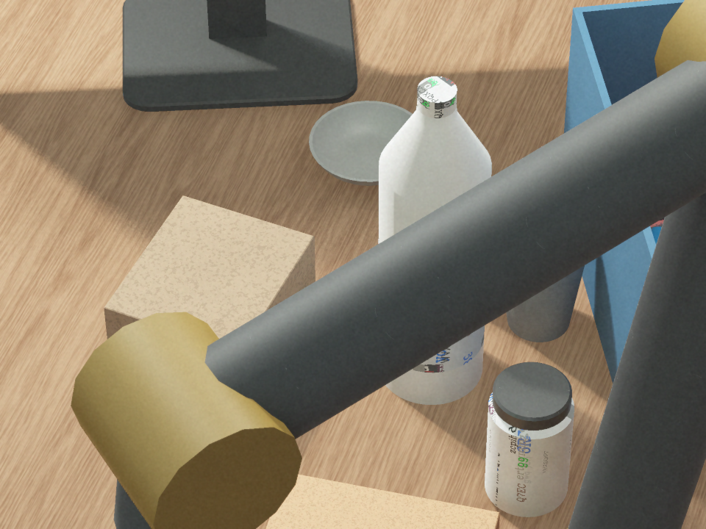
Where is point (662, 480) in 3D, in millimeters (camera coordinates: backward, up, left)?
(-1731, -145, -206)

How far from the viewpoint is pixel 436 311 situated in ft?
4.957

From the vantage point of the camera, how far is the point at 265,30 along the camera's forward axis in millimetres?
2462

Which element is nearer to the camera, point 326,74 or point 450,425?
point 450,425

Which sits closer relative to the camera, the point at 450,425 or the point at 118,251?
the point at 450,425

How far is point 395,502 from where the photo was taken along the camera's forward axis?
6.707ft

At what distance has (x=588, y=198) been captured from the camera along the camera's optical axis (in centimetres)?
151.8

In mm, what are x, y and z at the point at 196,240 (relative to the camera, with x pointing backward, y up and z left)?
(-2182, 20, 132)

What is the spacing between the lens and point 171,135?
93.91 inches

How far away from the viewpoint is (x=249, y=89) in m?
2.415

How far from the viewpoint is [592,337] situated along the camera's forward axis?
7.233 ft

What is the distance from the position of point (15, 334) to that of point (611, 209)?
0.823 metres

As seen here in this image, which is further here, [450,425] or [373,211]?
[373,211]

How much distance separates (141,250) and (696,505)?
544 mm

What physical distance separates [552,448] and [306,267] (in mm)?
302

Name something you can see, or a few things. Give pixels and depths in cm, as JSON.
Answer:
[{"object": "jar", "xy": [529, 439], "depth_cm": 199.3}]

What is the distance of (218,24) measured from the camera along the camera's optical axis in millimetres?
2453

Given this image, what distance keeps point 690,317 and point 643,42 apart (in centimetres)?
60.1
